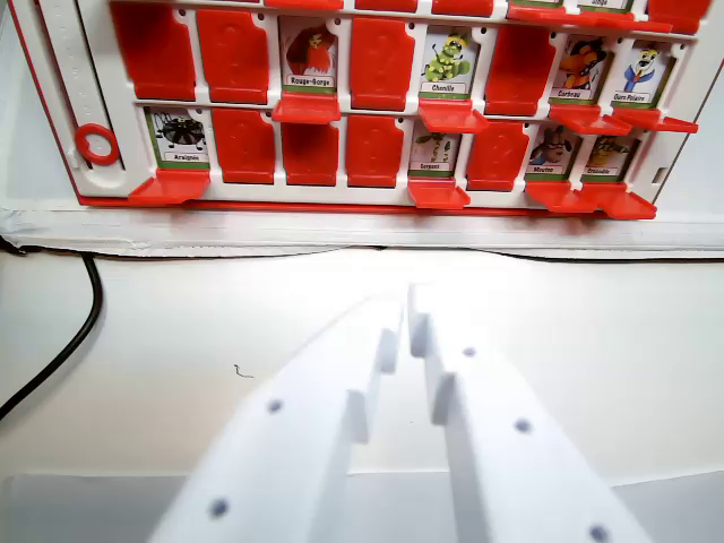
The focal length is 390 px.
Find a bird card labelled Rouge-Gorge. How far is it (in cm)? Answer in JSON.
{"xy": [308, 40], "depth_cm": 16.9}
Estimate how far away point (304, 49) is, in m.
0.170
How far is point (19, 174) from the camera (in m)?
0.211
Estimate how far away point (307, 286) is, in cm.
22.3
